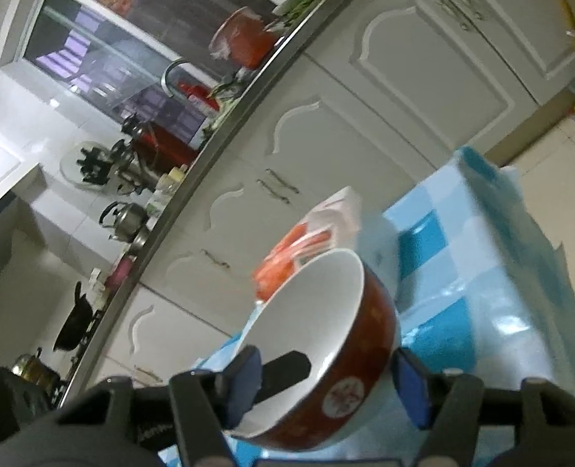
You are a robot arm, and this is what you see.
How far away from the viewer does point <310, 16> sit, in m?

The camera is 0.871 metres from point <310, 16>.

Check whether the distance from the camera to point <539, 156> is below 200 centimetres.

yes

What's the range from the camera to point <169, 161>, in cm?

The depth is 153.6 centimetres.

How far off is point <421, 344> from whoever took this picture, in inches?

The camera is 8.4 inches from point <421, 344>.

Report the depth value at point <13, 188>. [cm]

Estimated at 148.1 centimetres.

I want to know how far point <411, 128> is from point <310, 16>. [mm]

Somewhere around 418 millimetres.

